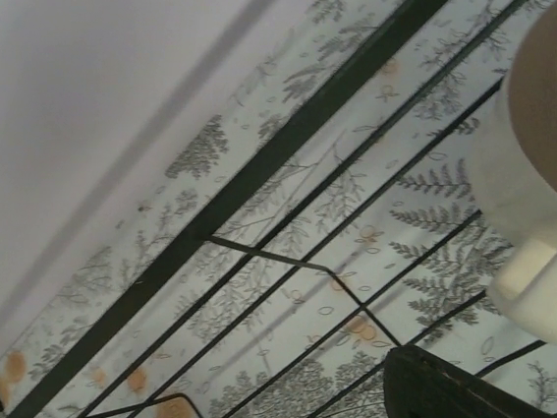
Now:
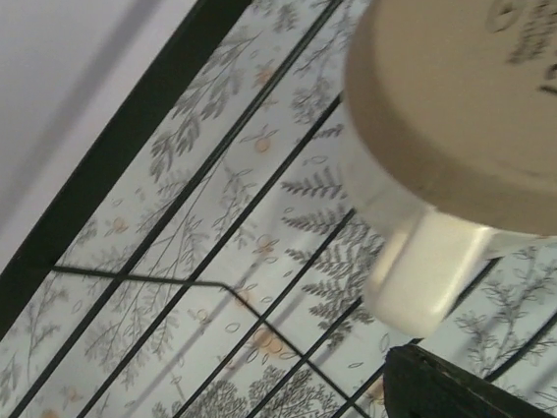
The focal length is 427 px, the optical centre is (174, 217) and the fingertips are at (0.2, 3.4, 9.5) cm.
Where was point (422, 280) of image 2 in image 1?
out of view
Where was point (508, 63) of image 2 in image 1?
out of view
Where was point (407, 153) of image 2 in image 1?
out of view
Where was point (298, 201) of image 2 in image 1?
[409, 195]
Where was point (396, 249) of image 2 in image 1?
[540, 259]
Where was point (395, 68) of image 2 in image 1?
out of view
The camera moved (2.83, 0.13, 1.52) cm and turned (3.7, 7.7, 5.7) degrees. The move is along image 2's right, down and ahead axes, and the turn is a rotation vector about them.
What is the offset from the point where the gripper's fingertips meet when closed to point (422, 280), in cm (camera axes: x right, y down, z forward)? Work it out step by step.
Match in image 1: out of view, so can't triangulate
Depth by eye ≈ 11.3 cm
Right of the camera = (x − centre x) × depth / focal length = (422 − 174) × 11.3 / 427 = 6.6 cm
Down from the camera = (y − centre y) × depth / focal length = (280 − 217) × 11.3 / 427 = 1.7 cm
From the fingertips = (right, down, depth) − fingertips = (6.6, 1.7, 11.3) − (0.2, 3.4, 9.5) = (6.4, -1.7, 1.8) cm
Is that point where the fingertips would close? no
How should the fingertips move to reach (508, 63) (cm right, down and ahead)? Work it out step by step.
Match in image 1: out of view, so can't triangulate
Depth by eye ≈ 10.1 cm
Right of the camera = (x − centre x) × depth / focal length = (508 − 174) × 10.1 / 427 = 7.9 cm
Down from the camera = (y − centre y) × depth / focal length = (63 − 217) × 10.1 / 427 = -3.6 cm
From the fingertips = (right, down, depth) − fingertips = (7.9, -3.6, 10.1) − (0.2, 3.4, 9.5) = (7.7, -7.0, 0.6) cm
Is that point where the fingertips would close? no
